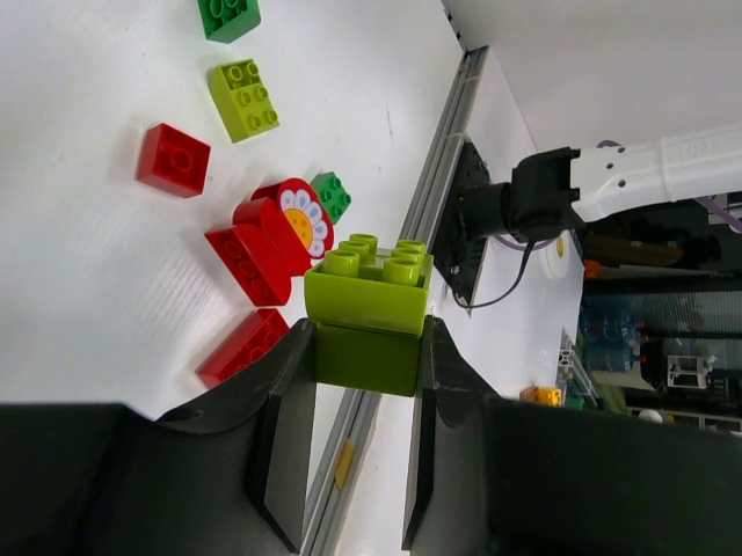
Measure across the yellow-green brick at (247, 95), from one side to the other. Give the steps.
Physical size ≈ 3.7 cm
Edge pixels: (216, 108), (266, 89)
Size in the image = √((266 - 216)² + (108 - 89)²) = 53 px
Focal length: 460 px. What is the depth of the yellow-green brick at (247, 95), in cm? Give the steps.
Distance = focal length × physical size / size in the image = 460 × 3.7 / 53 = 32.1 cm
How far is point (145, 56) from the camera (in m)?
0.271
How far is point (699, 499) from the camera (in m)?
0.031
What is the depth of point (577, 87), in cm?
68.6
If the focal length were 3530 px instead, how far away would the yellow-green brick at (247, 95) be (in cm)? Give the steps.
Distance = focal length × physical size / size in the image = 3530 × 3.7 / 53 = 246.4 cm
